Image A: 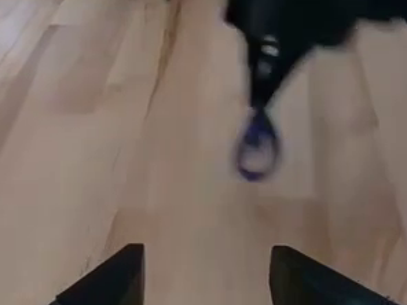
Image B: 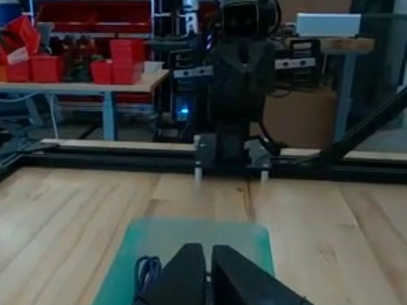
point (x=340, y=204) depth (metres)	0.647
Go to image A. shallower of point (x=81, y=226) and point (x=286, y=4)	point (x=286, y=4)
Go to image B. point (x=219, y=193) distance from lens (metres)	0.672
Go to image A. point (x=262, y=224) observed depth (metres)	0.293
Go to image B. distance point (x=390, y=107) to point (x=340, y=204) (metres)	0.180
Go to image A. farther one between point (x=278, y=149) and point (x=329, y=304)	point (x=278, y=149)
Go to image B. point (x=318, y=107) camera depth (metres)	2.455
